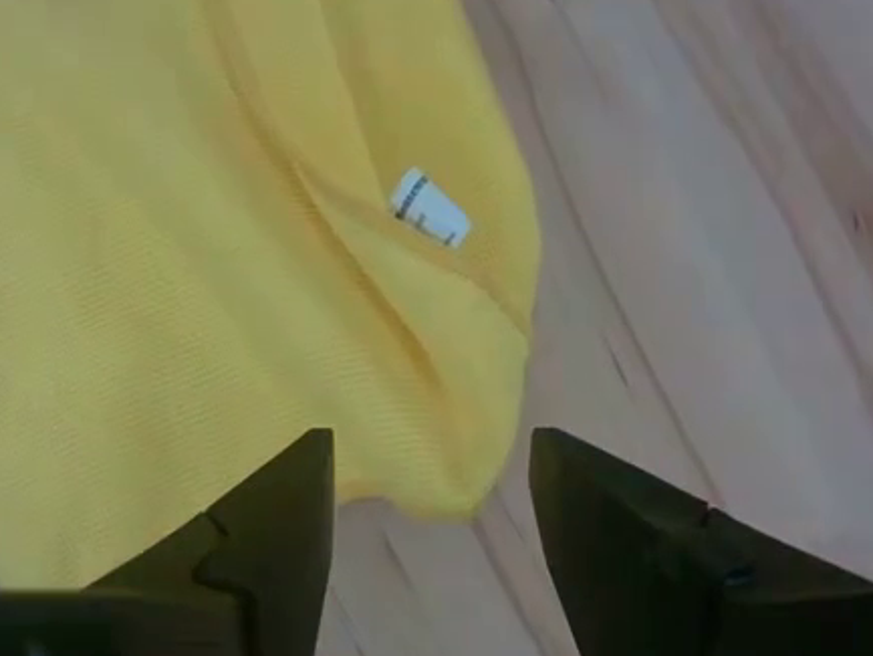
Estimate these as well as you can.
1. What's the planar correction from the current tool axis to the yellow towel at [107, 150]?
Left 8.4 cm / up 4.1 cm.
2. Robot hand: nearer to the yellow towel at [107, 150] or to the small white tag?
The small white tag.
